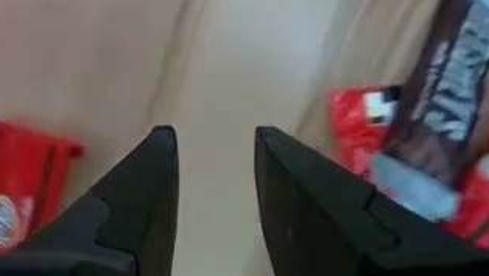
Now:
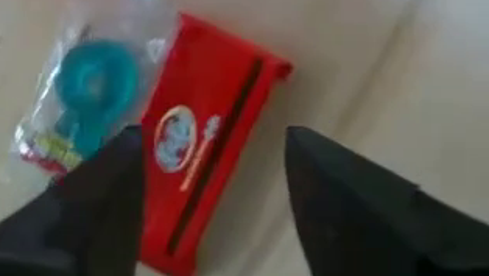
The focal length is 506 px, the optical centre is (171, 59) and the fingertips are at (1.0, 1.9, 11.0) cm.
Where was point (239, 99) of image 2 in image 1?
[43, 181]
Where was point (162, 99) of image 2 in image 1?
out of view
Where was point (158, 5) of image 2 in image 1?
out of view
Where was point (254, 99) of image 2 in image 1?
[55, 179]
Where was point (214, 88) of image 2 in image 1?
[23, 176]
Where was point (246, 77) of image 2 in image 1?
[46, 163]
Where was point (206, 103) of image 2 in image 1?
[19, 189]
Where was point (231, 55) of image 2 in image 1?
[32, 148]
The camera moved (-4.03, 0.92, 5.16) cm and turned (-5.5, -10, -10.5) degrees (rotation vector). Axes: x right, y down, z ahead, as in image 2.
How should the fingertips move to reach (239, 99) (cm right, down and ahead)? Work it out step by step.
Same point in image 1: (43, 181)
Lens distortion: small
Corrected for the turn = (43, 181) rotated by (5.5, 10, 10.5) degrees = (120, 112)
Disparity in x = 120 - 239 = -119 px
Pixels from centre = 120 - 171 = -51 px
Depth = (focal length * move right - pixels from centre * move ahead) / disparity = (506 * (-4.03) - (-51) * 5.16) / (-119) = (-2039.18 - (-263.16)) / (-119) = -1776.02 / (-119) = 14.9 cm
Right of the camera = (x - centre x) * depth / focal length = (239 - 171) * 14.9 / 506 = 2.0 cm
Down from the camera = (y - centre y) * depth / focal length = (99 - 59) * 14.9 / 506 = 1.2 cm
From the fingertips = (right, down, depth) - fingertips = (2.0, 1.2, 14.9) - (1.0, 1.9, 11.0) = (1.0, -0.7, 3.9) cm
Between the fingers? no
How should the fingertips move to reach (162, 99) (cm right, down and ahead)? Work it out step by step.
Same point in image 1: out of view, so can't triangulate
Depth by eye: about 15.4 cm
Right of the camera = (x - centre x) * depth / focal length = (162 - 171) * 15.4 / 506 = -0.3 cm
Down from the camera = (y - centre y) * depth / focal length = (99 - 59) * 15.4 / 506 = 1.2 cm
From the fingertips = (right, down, depth) - fingertips = (-0.3, 1.2, 15.4) - (1.0, 1.9, 11.0) = (-1.3, -0.7, 4.4) cm
Between the fingers? no
